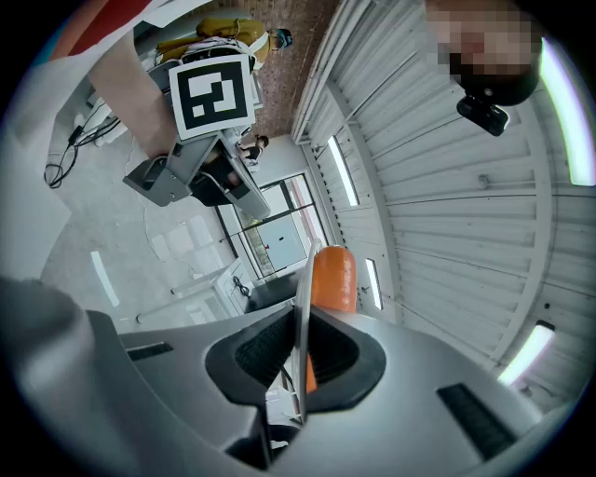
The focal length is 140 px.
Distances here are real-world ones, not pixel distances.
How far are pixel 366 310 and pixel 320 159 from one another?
4.804 meters

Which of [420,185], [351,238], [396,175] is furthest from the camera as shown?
[351,238]

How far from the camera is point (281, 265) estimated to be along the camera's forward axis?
3.491 meters

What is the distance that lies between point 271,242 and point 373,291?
253.4 cm

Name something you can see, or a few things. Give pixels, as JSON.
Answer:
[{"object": "white plate", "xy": [304, 279]}]

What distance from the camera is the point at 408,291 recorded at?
2.087 m

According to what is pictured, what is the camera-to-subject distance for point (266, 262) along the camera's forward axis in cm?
354.7

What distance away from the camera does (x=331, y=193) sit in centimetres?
358.0

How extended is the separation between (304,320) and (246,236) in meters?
3.581

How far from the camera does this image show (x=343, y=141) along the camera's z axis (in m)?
2.253

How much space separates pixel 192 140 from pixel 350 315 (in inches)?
7.63

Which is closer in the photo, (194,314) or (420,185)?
(194,314)

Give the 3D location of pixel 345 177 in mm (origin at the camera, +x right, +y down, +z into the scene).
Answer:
(743, -945, 2093)

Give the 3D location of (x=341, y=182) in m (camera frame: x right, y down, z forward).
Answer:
(0.921, -1.199, 2.916)

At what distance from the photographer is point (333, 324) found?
0.078 meters

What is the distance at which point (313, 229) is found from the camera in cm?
405.7

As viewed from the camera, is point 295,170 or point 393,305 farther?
point 295,170

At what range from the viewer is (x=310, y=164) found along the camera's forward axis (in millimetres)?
3575
